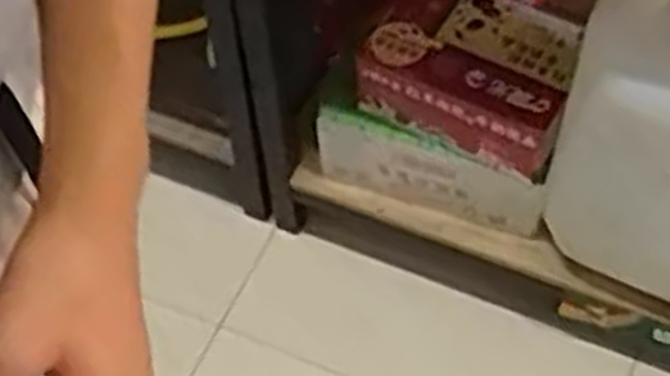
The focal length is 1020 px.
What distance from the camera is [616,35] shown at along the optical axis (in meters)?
1.098

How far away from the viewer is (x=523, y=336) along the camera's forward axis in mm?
1451

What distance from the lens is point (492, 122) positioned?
4.086 ft

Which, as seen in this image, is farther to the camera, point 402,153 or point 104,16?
point 402,153

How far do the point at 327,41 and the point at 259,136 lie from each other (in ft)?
0.709

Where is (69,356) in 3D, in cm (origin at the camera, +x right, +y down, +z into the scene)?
(-11.9, 7.6, 45.8)

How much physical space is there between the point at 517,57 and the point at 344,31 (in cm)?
38.6

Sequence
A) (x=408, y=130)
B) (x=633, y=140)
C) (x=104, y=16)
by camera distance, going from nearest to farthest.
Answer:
(x=104, y=16) → (x=633, y=140) → (x=408, y=130)

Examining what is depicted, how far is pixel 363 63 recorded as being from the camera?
1.313 m

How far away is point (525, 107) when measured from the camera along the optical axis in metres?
1.232

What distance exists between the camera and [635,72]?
108.5cm

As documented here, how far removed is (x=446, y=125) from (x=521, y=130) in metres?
0.110

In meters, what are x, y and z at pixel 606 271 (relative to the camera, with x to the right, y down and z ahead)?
(0.351, 0.108, 1.302)

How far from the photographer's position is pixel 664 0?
1067 mm

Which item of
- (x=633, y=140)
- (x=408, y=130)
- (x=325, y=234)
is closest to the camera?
(x=633, y=140)

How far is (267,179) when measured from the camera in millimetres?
1516

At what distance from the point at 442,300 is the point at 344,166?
0.814 ft

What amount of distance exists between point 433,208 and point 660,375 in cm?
39.8

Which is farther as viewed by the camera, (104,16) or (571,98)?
(571,98)

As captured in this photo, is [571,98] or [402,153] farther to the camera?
[402,153]

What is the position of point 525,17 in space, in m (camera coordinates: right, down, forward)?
(0.240, -0.213, 1.296)

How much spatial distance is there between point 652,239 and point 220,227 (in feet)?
2.203

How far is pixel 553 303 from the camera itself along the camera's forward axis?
1413 mm
